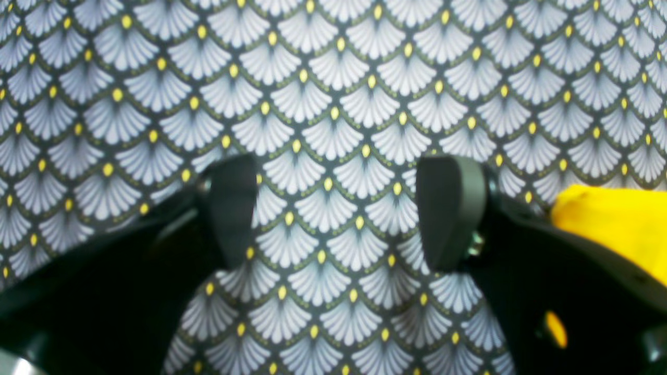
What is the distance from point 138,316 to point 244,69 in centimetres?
13.5

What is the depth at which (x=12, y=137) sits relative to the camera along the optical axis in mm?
150

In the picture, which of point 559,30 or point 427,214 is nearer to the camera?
point 427,214

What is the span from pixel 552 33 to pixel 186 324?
0.865ft

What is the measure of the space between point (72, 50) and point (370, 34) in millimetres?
166

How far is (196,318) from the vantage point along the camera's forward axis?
150mm

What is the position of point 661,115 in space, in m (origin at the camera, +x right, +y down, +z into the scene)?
(0.193, -0.045, 0.165)

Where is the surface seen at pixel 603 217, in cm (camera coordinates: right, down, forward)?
(11.2, 1.1, 11.8)

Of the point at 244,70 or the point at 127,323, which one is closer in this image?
the point at 127,323

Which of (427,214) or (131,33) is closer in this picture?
(427,214)

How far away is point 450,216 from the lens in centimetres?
8.1

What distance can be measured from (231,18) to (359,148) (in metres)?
0.103

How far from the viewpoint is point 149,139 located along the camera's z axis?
0.154 m

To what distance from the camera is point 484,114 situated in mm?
160

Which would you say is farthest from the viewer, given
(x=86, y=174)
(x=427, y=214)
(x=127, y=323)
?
(x=86, y=174)

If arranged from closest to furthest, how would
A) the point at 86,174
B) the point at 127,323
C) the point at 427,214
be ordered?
the point at 127,323 < the point at 427,214 < the point at 86,174

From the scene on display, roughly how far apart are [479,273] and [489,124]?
0.107 meters

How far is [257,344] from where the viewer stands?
0.150 m

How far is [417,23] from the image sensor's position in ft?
0.528

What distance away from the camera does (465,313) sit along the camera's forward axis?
6.09 inches

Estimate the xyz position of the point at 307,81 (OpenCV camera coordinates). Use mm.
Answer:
(-17, -61, 158)

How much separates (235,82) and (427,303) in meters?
0.162

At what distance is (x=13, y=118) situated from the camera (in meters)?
0.151
